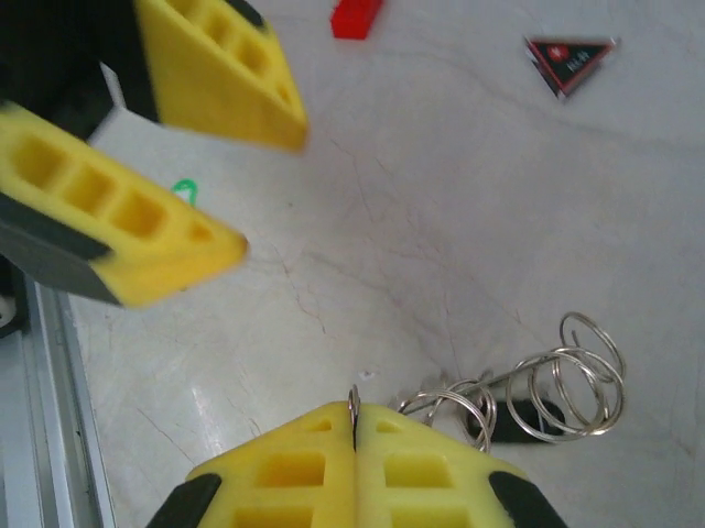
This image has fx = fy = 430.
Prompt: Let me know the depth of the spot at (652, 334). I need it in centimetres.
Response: about 23.1 centimetres

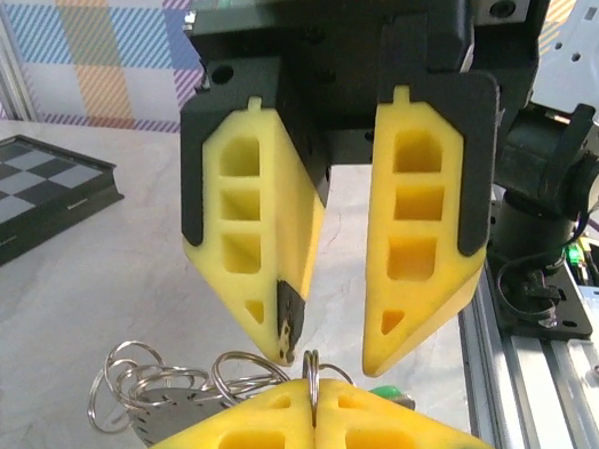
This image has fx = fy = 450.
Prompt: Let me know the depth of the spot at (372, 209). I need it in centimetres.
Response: about 10.1 centimetres

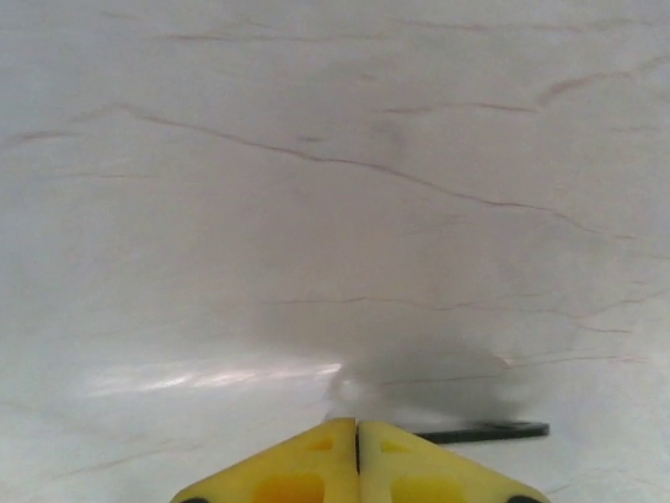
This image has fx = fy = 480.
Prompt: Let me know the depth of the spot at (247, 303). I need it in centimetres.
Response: about 11.6 centimetres

